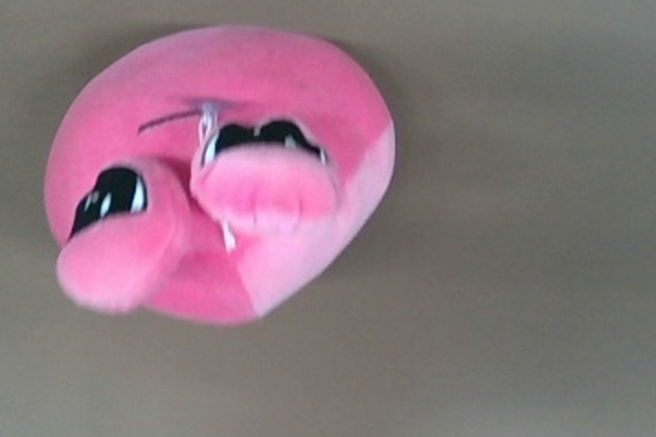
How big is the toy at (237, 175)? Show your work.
Actual size ≈ 16.8 cm
Edge pixels: (49, 157), (384, 190)
Apparent size = √((384 − 49)² + (190 − 157)²) = 337 px
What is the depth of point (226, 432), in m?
0.568
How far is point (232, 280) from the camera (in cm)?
31.6
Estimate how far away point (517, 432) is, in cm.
57.3
